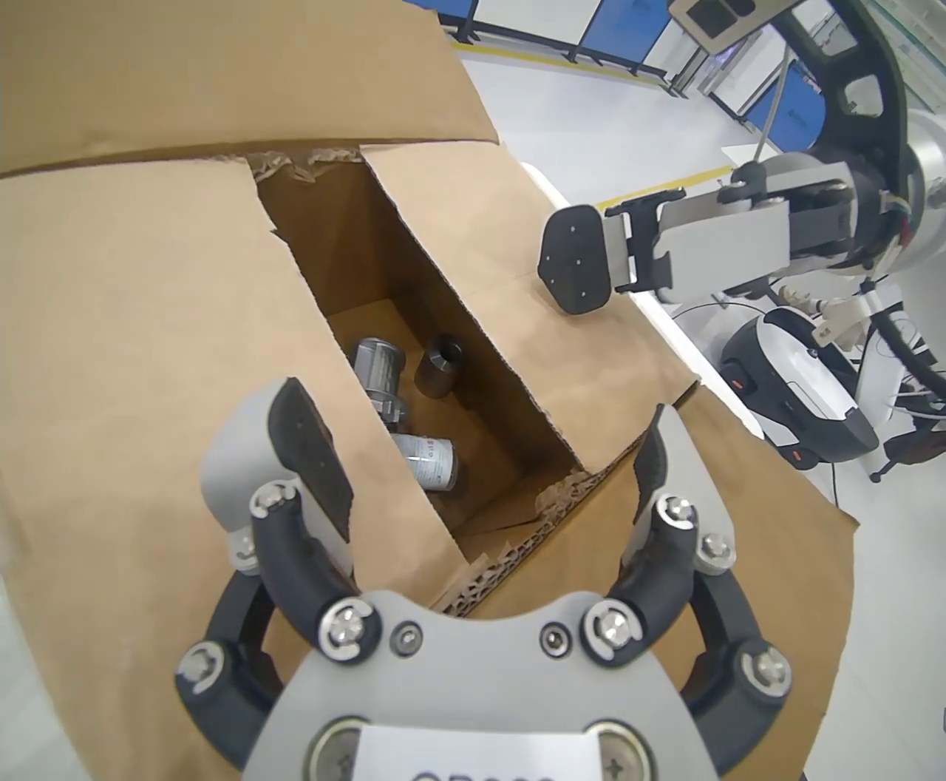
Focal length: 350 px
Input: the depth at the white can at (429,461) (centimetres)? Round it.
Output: Its depth is about 25 centimetres.
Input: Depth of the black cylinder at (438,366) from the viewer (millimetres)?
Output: I'd estimate 286 millimetres.
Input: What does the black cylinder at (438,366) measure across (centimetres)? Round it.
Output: I'd say 3 centimetres.
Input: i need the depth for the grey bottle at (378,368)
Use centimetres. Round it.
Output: Roughly 27 centimetres from the viewpoint.
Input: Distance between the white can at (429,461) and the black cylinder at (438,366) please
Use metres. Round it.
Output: I'd say 0.08 metres.
